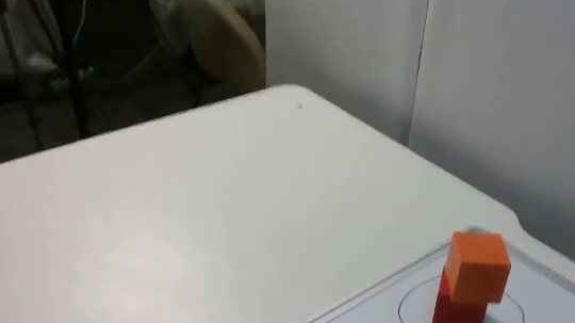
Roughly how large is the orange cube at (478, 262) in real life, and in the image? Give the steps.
Real size ≈ 6.7 cm
Opposite edges: (478, 233), (478, 303)
Size in the image = 303 - 233 = 70 px
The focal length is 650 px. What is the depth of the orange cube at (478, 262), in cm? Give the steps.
Distance = focal length · real size / size in the image = 650 · 6.7 / 70 = 62.2 cm
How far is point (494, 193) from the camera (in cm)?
95.3
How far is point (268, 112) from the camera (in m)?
1.048
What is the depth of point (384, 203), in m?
0.868
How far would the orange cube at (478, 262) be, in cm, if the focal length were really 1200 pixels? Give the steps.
Distance = focal length · real size / size in the image = 1200 · 6.7 / 70 = 114.9 cm
